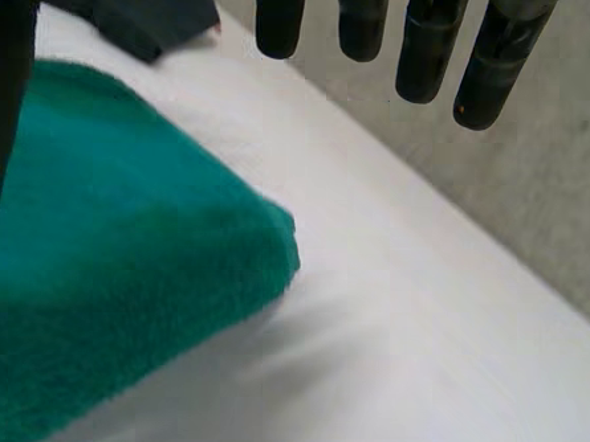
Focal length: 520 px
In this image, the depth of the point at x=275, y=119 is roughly 532 mm.
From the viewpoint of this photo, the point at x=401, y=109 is 688 mm away.
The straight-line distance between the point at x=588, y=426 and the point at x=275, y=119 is 370 mm.
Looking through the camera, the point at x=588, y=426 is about 369 mm away.
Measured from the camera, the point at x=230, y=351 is 234 mm away.
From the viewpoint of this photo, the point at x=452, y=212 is 625 mm away.
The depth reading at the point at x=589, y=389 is 423 mm.
